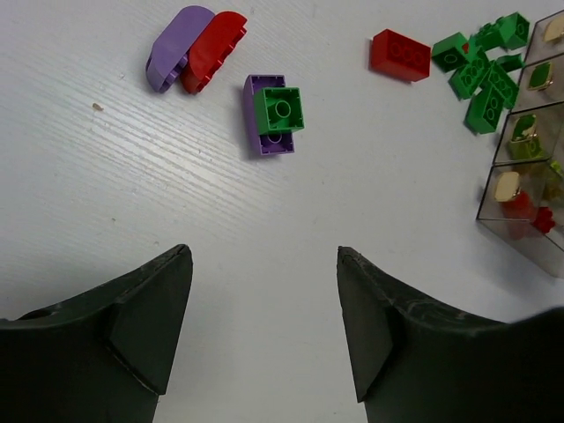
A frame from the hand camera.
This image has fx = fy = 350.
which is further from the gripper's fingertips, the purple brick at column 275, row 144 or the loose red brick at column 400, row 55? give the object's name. the loose red brick
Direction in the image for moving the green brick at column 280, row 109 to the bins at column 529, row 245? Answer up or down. down
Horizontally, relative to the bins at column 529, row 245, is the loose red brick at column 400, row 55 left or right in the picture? left
